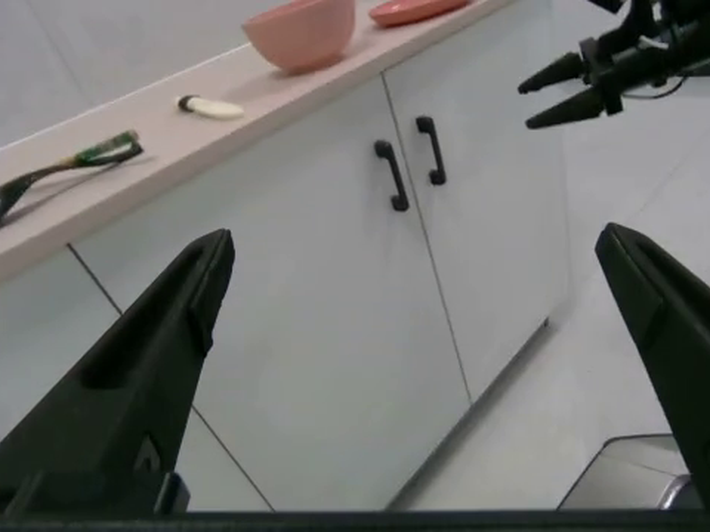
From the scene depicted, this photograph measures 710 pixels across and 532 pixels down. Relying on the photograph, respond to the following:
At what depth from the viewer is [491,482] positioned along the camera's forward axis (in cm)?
90.6

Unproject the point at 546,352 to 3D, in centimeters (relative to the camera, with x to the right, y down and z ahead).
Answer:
(44.7, 20.2, 110.6)

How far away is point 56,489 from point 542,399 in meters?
1.08

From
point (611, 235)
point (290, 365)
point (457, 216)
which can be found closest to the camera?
point (611, 235)

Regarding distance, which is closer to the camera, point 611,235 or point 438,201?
point 611,235

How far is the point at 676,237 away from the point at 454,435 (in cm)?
85.5

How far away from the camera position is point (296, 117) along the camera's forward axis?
0.54 m

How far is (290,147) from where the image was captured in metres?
0.56

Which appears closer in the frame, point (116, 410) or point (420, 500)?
point (116, 410)

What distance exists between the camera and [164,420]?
0.09m

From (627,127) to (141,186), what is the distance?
75.89 inches

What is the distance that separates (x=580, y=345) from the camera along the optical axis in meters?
1.10

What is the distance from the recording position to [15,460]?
2.81 inches

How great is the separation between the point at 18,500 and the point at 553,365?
1.14 m

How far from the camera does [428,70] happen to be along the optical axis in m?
0.67

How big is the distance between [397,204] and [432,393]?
1.173 feet

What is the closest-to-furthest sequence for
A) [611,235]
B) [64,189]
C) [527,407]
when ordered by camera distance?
1. [611,235]
2. [64,189]
3. [527,407]

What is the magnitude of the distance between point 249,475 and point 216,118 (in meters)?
0.44

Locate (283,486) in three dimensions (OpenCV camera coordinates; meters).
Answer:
(-0.096, 0.300, 0.661)

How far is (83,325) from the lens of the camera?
46.3cm

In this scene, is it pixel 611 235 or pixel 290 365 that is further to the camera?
pixel 290 365

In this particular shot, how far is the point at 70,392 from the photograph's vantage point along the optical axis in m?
0.08

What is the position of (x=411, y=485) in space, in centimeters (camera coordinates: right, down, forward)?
(11.3, 43.4, 94.9)
